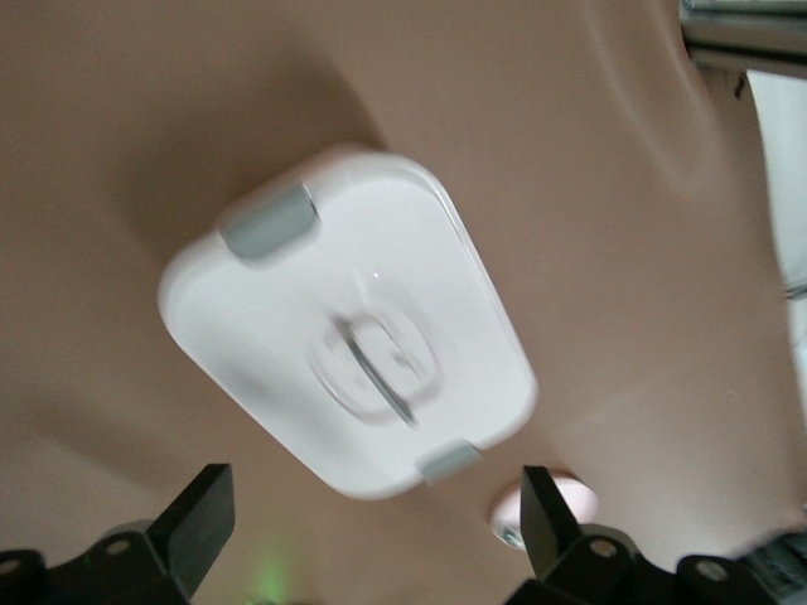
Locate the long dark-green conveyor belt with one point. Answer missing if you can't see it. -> missing
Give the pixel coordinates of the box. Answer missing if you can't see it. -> (347,314)
